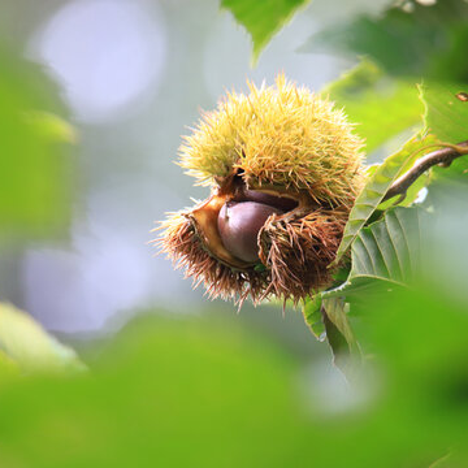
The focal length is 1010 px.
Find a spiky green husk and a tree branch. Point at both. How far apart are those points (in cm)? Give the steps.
Spiky green husk: pixel (278, 143), depth ≈ 41.3 cm
Tree branch: pixel (467, 150), depth ≈ 37.9 cm
Gap in the image plane ≈ 7.0 cm
Depth gap = 41.3 - 37.9 = 3.4 cm
Total distance = √(gap in the image plane² + depth gap²) = √(7.0² + 3.4²) = 7.8 cm
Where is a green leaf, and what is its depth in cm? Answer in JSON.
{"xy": [380, 187], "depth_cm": 37.7}
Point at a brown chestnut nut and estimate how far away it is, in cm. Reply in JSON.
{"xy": [243, 228], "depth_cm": 41.8}
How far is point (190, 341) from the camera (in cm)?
17.6
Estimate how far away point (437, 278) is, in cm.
17.8
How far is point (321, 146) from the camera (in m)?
0.418
